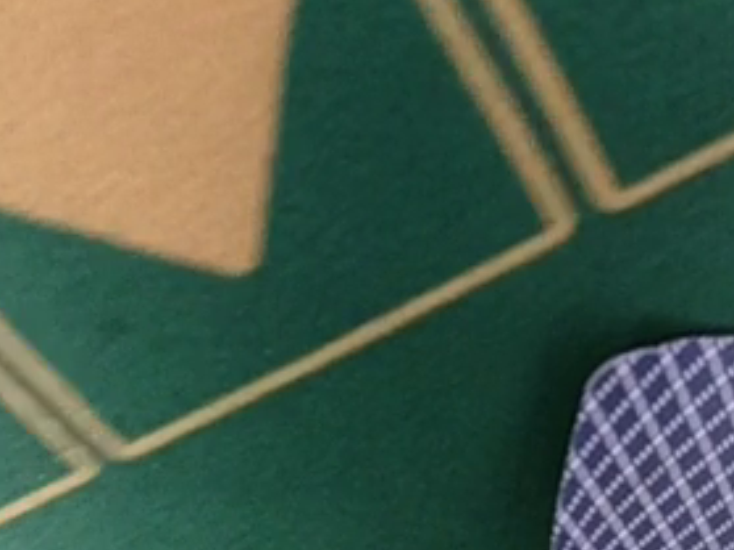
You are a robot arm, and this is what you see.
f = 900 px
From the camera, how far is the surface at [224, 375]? 6.9 cm.
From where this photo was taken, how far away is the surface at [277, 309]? 6.5 cm.
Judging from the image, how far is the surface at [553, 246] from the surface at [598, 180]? 0.6 cm.
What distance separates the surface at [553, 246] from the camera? 6.3 cm.
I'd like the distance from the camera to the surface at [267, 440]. 7.3 cm.
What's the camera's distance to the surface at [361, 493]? 7.7 cm.
